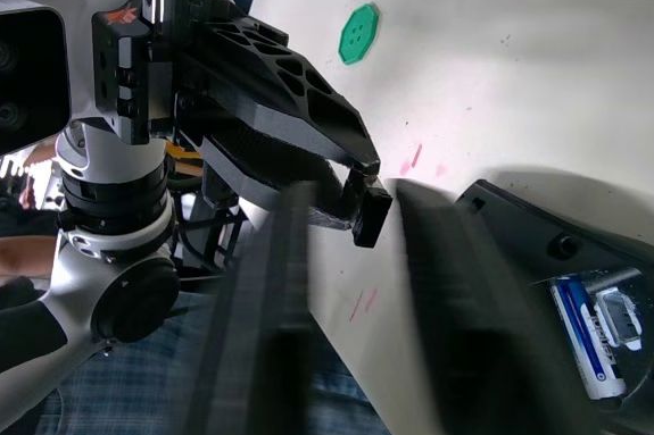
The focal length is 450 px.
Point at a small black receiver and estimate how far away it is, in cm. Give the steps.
Location: (369, 211)
Endpoints: (362, 246), (381, 184)
Size in the image = √((381 - 362)² + (246 - 184)²) = 65 px
Actual size ≈ 1.6 cm
Depth = focal length · actual size / size in the image = 450 · 1.6 / 65 = 11.1 cm
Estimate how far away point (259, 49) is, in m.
0.131
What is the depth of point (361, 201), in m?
0.108
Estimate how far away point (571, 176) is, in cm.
16.9
